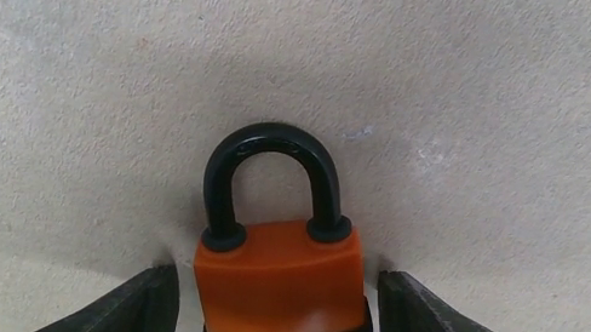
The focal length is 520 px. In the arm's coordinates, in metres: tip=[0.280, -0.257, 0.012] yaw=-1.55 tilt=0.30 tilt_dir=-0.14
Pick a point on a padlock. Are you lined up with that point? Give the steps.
Padlock: pixel (280, 268)
Spot straight below the gripper: (276, 278)
Gap right in the picture ≈ 0.001 m
Gap up in the picture ≈ 0.018 m
Picture right, in the arm's axes = (cos(yaw), sin(yaw)) = (cos(-1.55), sin(-1.55)) = (0.021, -1.000)
Picture up, in the arm's axes = (-sin(yaw), cos(yaw)) = (1.000, 0.021)
Move = gap right × picture right + gap up × picture up = 0.001 × (0.021, -1.000) + 0.018 × (1.000, 0.021) = (0.018, -0.001) m
Target = tip + move = (0.280, -0.257) + (0.018, -0.001) = (0.298, -0.258) m
Distance to move = √(0.018² + (-0.001)²) = 0.018 m
Lined up (within 0.02 m)? 0.018 < 0.02, so yes
